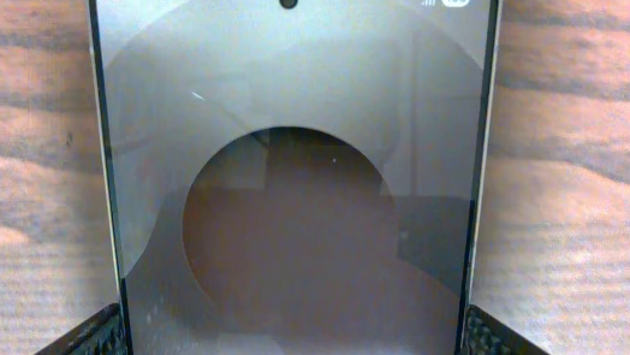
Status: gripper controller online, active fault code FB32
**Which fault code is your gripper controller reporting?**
FB32

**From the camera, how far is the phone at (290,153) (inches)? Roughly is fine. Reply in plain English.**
The distance between the lens and the phone at (290,153) is 3 inches.

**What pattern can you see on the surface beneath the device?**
Wavy wood grain

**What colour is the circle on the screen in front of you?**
Dark brownish grey

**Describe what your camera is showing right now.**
A smartphone lies face up on a wooden surface, with its top edge out of view. Its screen shows a grey background with a large dark circle and has some reflections on it. Dark gripper fingertips are visible at the bottom, on either side of the phone.

